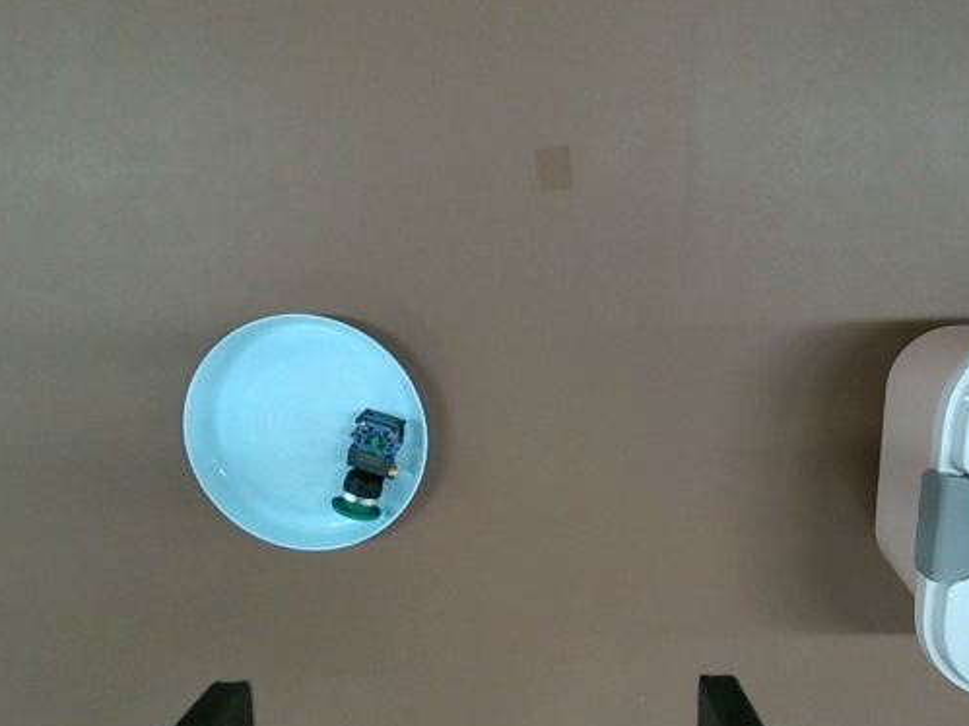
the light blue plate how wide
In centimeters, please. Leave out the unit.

18.4

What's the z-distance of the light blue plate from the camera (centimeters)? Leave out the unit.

57.5

